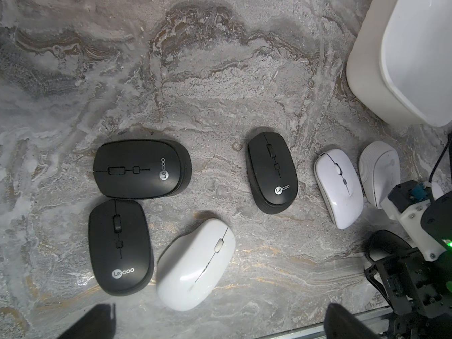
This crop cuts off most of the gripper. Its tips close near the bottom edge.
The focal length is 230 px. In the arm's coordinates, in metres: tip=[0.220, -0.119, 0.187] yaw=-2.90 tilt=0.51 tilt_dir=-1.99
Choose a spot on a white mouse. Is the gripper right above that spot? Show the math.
White mouse: at (196, 265)
Spot straight below the gripper: (171, 226)
Offset right in the picture ≈ 0.023 m
Offset up in the picture ≈ -0.036 m
Picture right, in the arm's axes = (cos(yaw), sin(yaw)) = (cos(-2.90), sin(-2.90)) = (-0.971, -0.239)
Picture up, in the arm's axes = (-sin(yaw), cos(yaw)) = (0.239, -0.971)
Move = offset right × picture right + offset up × picture up = 0.023 × (-0.971, -0.239) + (-0.036) × (0.239, -0.971) = (-0.031, 0.029) m
Target = tip + move = (0.220, -0.119) + (-0.031, 0.029) = (0.189, -0.090) m
Length of the move = √((-0.031)² + 0.029²) = 0.042 m
Lined up (within 0.02 m)? 0.042 ≥ 0.02, so no
